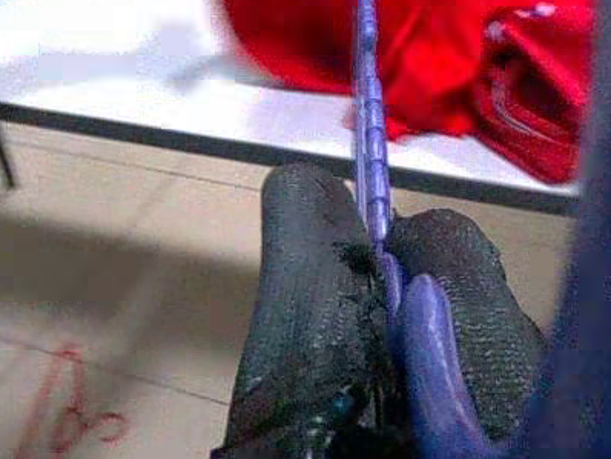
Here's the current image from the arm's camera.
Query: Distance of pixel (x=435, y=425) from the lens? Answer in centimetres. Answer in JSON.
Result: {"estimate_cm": 5.9}
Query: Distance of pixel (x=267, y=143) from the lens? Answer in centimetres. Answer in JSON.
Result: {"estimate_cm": 35.6}
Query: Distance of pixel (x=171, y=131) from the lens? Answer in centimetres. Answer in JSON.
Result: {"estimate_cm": 36.7}
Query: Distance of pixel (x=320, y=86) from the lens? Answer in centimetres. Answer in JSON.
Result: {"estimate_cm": 38.5}
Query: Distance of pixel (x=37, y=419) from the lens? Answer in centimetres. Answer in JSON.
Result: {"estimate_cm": 102.4}
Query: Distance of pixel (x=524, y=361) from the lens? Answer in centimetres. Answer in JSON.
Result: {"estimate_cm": 6.1}
